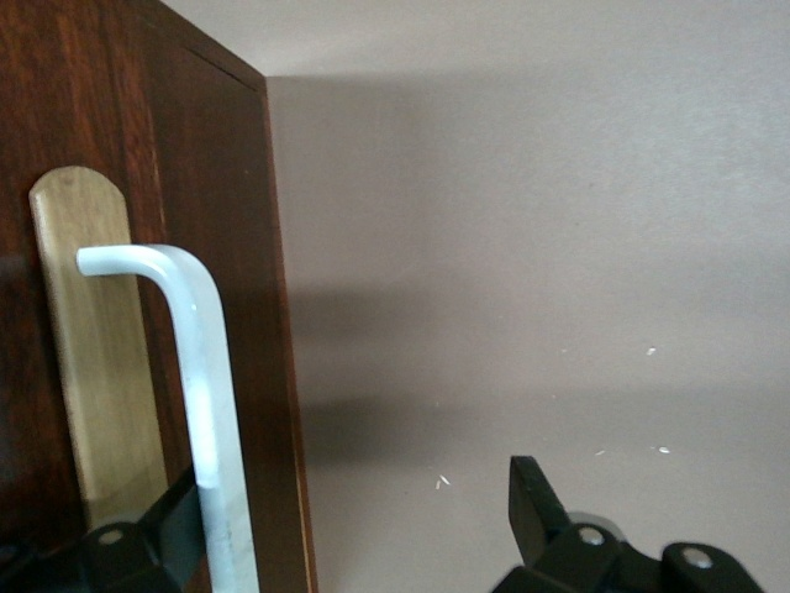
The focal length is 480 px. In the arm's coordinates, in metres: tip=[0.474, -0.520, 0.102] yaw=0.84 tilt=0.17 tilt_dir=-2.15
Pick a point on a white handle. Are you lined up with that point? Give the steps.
White handle: pixel (185, 281)
Going straight down, the gripper lands at: (415, 386)
Error right in the image ≈ -0.034 m
Error up in the image ≈ 0.073 m
Image right, in the arm's axes = (cos(yaw), sin(yaw)) = (cos(0.84), sin(0.84)) = (0.667, 0.745)
Image up, in the arm's axes = (-sin(yaw), cos(yaw)) = (-0.745, 0.667)
Move = error right × image right + error up × image up = -0.034 × (0.667, 0.745) + 0.073 × (-0.745, 0.667) = (-0.077, 0.023) m
Target = tip + move = (0.474, -0.520) + (-0.077, 0.023) = (0.397, -0.497) m
Length of the move = √((-0.077)² + 0.023²) = 0.080 m
Lined up (within 0.02 m)? 0.080 ≥ 0.02, so no
